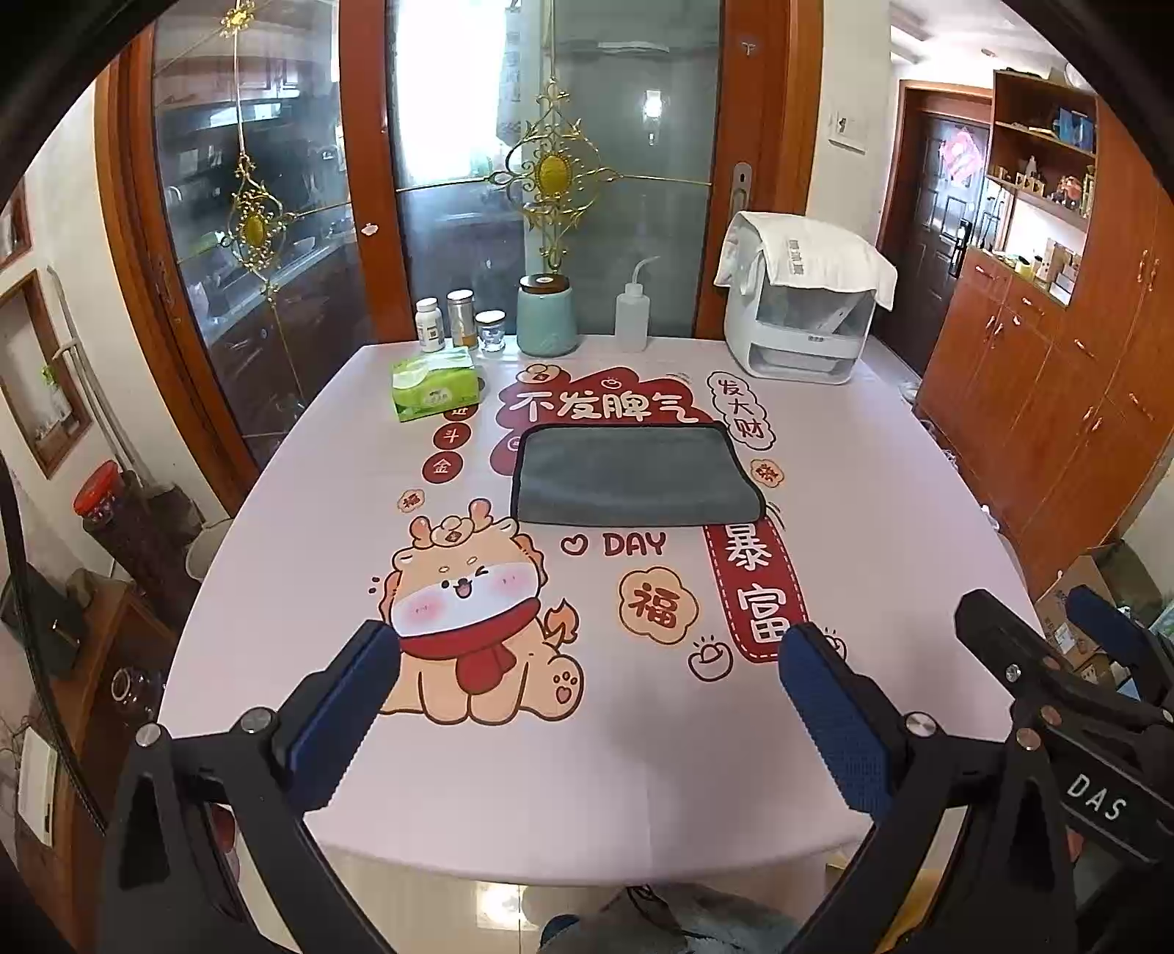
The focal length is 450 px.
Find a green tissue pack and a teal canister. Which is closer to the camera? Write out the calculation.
Green tissue pack: at (434, 382), depth ≈ 62.8 cm
Teal canister: at (545, 315), depth ≈ 73.5 cm
Compare the depths: 62.8 < 73.5
Closer: green tissue pack
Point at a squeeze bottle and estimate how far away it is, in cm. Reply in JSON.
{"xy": [630, 312], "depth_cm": 76.3}
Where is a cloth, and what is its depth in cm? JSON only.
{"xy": [814, 253], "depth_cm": 58.1}
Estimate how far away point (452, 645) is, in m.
0.40
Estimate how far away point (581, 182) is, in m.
0.68
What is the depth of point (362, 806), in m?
0.28
